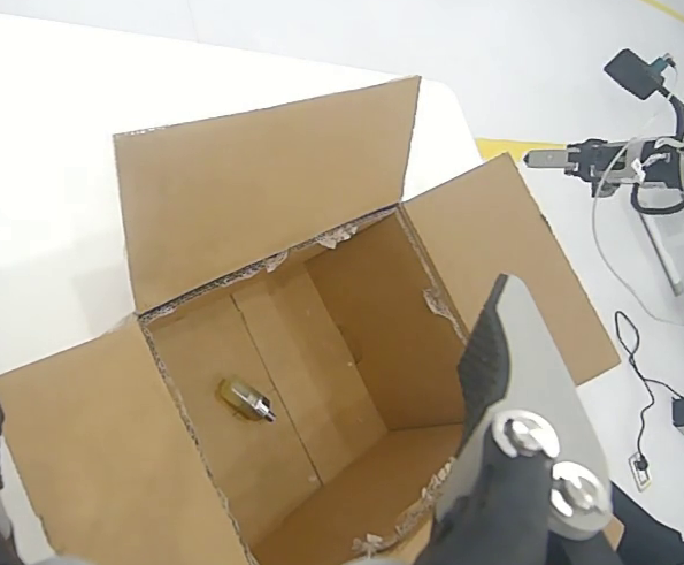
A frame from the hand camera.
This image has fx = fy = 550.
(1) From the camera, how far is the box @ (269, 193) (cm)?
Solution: Estimated at 39.9 centimetres.
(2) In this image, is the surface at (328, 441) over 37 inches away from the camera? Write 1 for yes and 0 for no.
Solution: 0
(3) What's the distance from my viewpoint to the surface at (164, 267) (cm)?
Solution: 34.4 centimetres from the camera.
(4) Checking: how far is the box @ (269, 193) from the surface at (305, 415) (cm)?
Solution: Around 27.8 centimetres.
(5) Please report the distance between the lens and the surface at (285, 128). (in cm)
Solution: 39.0 centimetres.
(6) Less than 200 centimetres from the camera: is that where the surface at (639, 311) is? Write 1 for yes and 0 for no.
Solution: 0
